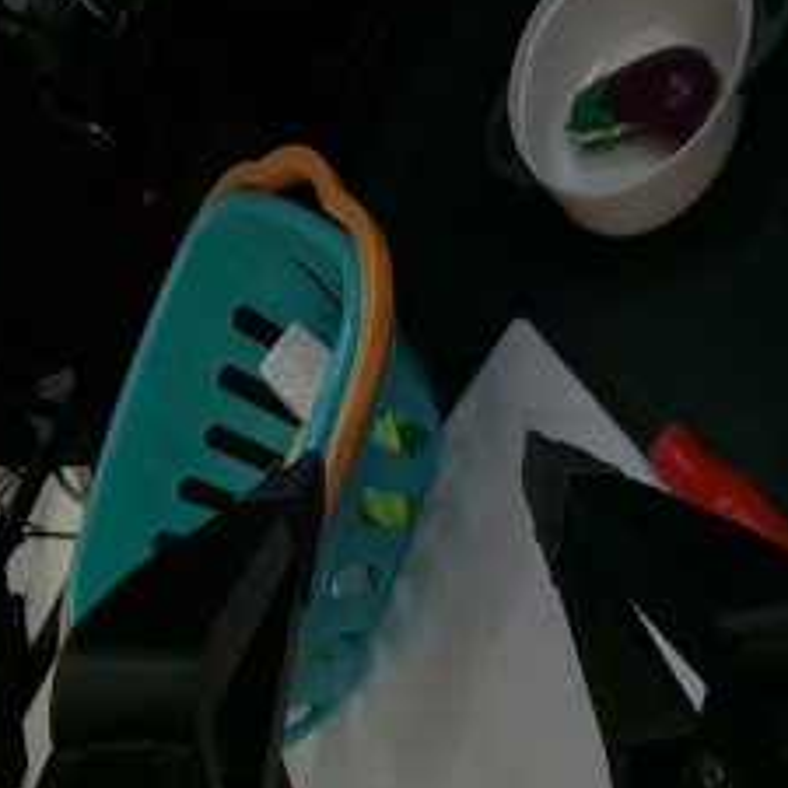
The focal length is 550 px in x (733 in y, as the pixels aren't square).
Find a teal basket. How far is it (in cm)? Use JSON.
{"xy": [194, 376], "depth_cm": 34.5}
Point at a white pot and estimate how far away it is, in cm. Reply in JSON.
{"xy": [544, 166], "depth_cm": 30.5}
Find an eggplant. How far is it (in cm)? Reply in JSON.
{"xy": [660, 92], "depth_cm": 27.5}
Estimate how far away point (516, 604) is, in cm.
29.7
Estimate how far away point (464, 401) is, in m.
0.341
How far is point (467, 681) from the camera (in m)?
0.304
